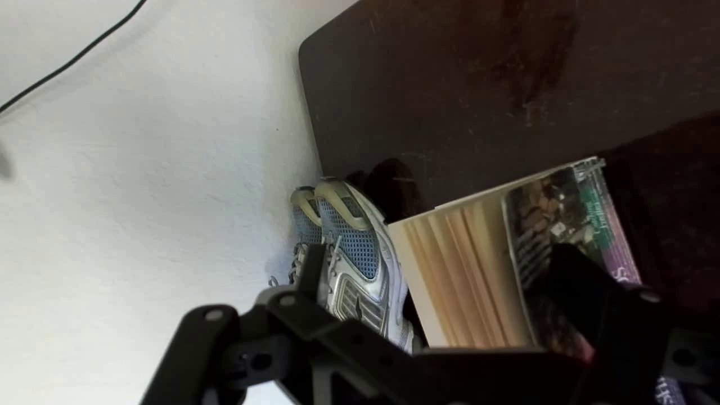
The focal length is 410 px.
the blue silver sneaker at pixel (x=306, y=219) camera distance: 54.4 cm
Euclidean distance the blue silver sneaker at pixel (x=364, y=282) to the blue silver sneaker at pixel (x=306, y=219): 14.0 cm
